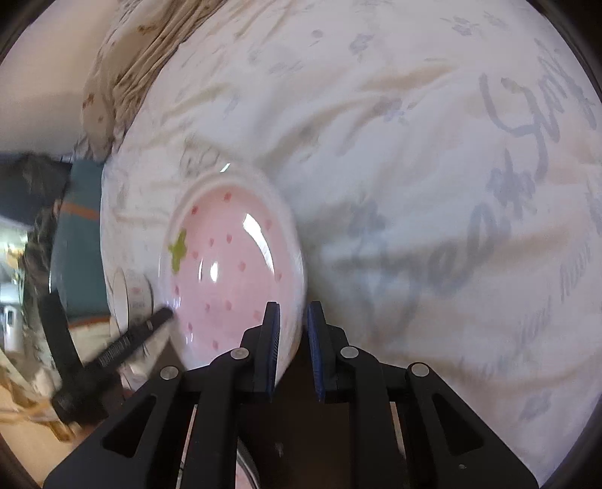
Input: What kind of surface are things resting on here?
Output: They are mostly on a wrinkled white cloth with a faded grey print.
Input: How far back from the lens is the spot at 332,435 (inches)?
Output: The depth of the spot at 332,435 is 5.3 in.
Input: distance from camera to the spot at 414,370 (inches)?
Output: The spot at 414,370 is at a depth of 2.6 in.
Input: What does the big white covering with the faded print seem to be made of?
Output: Soft woven fabric
Input: Estimate how far from the lens the bed sheet seen at 433,151 is. Use inches.
Output: In this image, the depth of the bed sheet seen at 433,151 is roughly 3.7 in.
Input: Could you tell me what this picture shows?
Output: A black gripper reaches toward a shiny pink dish with a white rim and a strawberry-like pattern, lying on a white cloth printed with flowers and lettering.
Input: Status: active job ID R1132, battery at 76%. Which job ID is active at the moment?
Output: R1132
